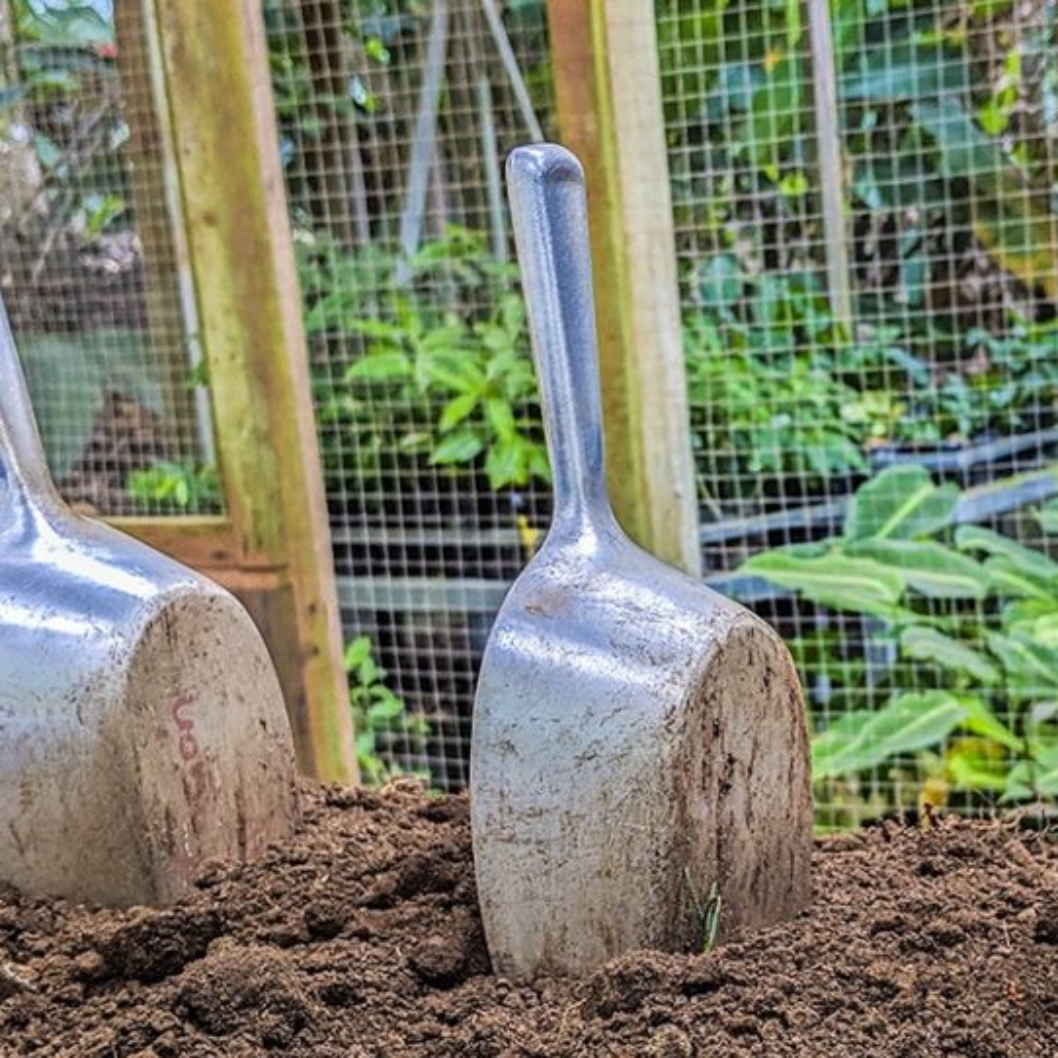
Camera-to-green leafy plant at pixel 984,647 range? The camera is 346 cm from the green leafy plant at pixel 984,647.
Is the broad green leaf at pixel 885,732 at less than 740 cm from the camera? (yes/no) Yes
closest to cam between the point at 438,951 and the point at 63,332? Closer: the point at 438,951
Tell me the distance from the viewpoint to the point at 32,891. The camera is 221 cm from the point at 32,891.
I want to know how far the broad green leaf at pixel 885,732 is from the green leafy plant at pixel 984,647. Around 23 cm, point to point.
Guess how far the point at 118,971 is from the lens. I'd estimate 211 cm.
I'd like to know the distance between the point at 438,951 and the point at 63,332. Around 187 cm, point to point.
